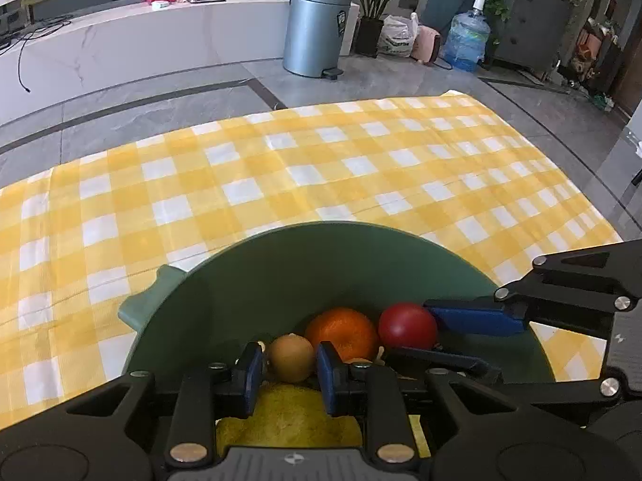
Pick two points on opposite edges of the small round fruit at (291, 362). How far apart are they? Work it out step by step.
Actual size: about 2.3 cm
Edges: (291, 333), (291, 383)
Size in pixels = 383 - 333 = 50 px
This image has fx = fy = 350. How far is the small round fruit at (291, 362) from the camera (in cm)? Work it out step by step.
Depth = focal length * actual size / size in pixels = 350 * 2.3 / 50 = 16.1 cm
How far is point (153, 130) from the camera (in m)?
1.01
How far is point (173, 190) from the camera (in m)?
0.28
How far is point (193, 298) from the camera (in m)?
0.14
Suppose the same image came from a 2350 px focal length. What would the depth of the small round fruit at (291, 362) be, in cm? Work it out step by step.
Depth = focal length * actual size / size in pixels = 2350 * 2.3 / 50 = 108.1 cm
